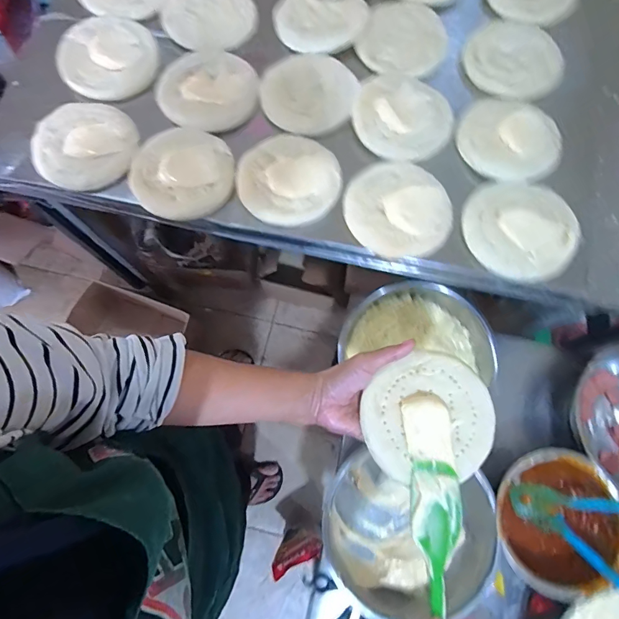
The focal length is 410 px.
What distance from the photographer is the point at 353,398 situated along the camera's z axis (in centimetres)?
44.9

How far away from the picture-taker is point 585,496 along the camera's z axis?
0.64 m

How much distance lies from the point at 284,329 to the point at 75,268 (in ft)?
2.54

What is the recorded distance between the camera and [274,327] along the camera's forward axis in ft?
4.49

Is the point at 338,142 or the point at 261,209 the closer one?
the point at 261,209

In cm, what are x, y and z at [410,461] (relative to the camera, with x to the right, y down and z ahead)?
(10.7, 16.0, 43.0)

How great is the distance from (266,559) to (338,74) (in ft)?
3.92

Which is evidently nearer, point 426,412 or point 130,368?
point 130,368

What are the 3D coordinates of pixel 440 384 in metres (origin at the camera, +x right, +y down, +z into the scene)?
(0.147, 0.084, 0.457)

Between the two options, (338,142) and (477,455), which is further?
(338,142)

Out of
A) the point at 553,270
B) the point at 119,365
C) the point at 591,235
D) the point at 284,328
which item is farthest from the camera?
the point at 284,328

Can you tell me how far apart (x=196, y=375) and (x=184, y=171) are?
326mm

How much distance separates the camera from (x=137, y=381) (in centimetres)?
35.3

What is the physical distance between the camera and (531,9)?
672mm

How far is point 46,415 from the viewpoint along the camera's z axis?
27.6cm

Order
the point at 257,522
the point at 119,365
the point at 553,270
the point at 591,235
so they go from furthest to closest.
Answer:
the point at 257,522, the point at 591,235, the point at 553,270, the point at 119,365

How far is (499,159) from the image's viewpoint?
0.59 meters

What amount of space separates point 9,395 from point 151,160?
422 millimetres

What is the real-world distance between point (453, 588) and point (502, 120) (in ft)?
2.31

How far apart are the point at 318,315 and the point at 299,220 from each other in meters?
0.79

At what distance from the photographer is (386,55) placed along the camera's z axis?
65.0cm

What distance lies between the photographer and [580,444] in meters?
0.70

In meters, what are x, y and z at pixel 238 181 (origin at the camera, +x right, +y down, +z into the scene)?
(-0.100, -0.182, 0.580)
